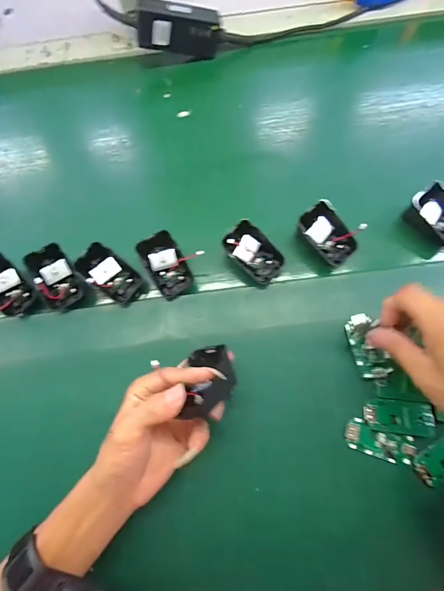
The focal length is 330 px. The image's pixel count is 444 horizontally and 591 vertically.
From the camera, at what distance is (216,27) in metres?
0.47

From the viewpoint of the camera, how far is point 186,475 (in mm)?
323

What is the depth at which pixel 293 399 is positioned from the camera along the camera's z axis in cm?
35.1

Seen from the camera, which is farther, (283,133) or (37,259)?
(283,133)

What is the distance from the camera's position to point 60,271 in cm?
38.0

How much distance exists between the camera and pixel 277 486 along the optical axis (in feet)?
1.06

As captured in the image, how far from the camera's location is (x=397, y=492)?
31.3 centimetres

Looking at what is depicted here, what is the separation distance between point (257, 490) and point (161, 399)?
0.490ft

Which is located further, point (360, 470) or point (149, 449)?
point (360, 470)

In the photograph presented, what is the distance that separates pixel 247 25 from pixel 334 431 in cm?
61.6

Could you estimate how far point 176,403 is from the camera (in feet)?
0.82

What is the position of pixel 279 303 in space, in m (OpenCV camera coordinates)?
(0.065, 0.009, 0.378)

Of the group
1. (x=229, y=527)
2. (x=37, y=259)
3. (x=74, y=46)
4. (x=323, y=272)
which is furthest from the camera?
(x=74, y=46)

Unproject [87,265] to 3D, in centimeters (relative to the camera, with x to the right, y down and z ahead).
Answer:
(-14.9, -3.3, 36.6)

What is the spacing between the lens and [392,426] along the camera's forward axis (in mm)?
323

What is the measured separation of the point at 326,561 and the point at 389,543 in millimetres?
57

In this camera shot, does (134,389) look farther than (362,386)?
No

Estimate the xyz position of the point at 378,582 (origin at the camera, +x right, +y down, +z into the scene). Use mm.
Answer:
(130, 239, 280)

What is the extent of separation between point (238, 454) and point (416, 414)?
180 millimetres

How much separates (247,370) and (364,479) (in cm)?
14.8

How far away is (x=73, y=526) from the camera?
263 mm

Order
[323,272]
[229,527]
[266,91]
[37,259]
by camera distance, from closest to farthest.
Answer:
[229,527], [37,259], [323,272], [266,91]

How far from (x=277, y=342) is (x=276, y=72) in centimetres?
48.1
